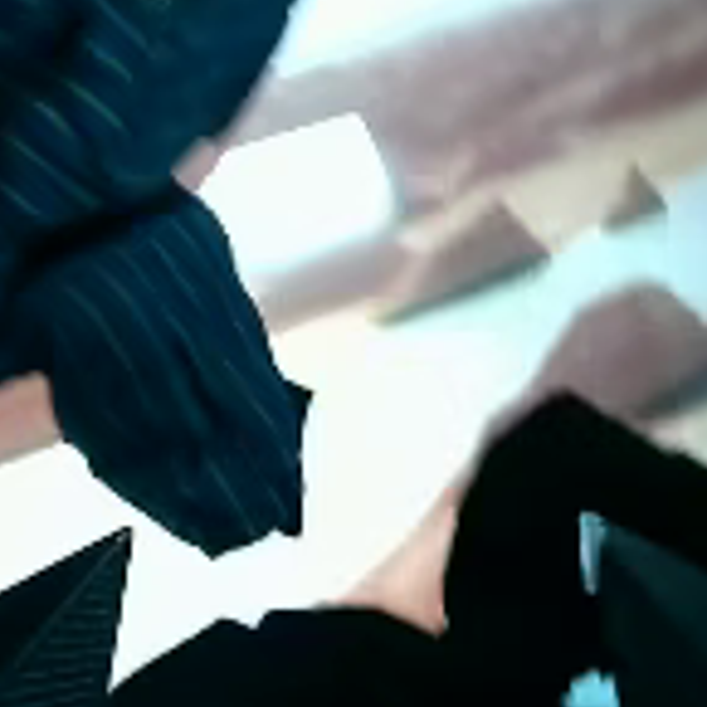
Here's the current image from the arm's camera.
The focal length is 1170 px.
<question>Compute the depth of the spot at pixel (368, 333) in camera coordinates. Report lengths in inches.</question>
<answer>roughly 23.8 inches</answer>
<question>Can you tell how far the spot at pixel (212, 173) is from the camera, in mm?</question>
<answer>roughly 604 millimeters</answer>
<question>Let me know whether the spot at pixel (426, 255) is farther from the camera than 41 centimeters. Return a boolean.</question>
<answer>true</answer>
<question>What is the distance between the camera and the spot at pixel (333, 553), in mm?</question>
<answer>roughly 567 millimeters</answer>
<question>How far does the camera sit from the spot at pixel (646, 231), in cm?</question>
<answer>roughly 67.8 centimeters</answer>
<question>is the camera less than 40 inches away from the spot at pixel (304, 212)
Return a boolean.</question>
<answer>true</answer>
